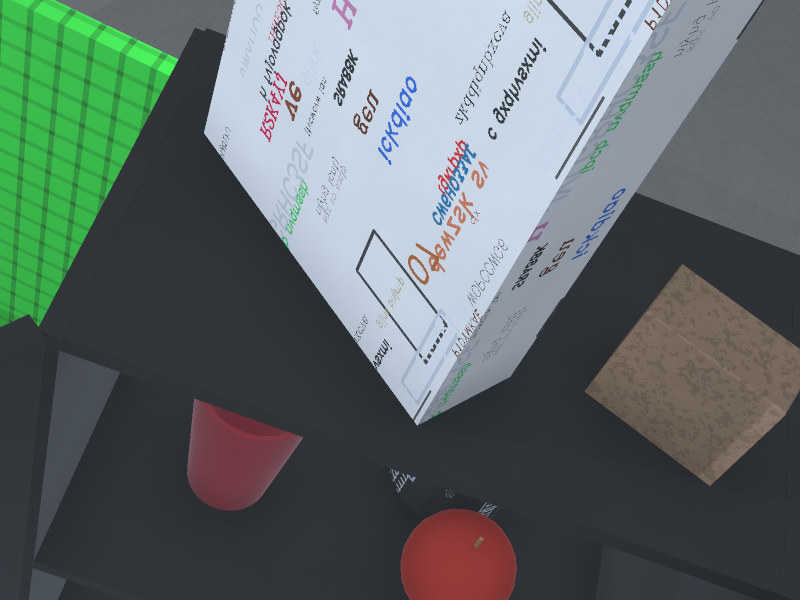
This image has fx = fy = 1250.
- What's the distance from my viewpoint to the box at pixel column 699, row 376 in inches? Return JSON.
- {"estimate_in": 21.7}
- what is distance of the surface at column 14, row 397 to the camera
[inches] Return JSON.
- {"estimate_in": 22.1}
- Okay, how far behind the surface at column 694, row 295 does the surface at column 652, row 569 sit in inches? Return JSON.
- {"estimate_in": 7.0}
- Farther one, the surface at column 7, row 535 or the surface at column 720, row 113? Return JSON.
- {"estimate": "surface at column 720, row 113"}
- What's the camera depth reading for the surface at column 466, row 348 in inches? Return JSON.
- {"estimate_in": 20.3}
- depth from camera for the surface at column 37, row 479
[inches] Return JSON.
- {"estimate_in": 25.4}
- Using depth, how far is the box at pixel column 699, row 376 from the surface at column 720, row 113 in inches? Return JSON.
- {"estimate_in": 97.6}
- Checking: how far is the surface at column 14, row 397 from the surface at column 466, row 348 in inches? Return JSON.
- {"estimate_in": 8.2}
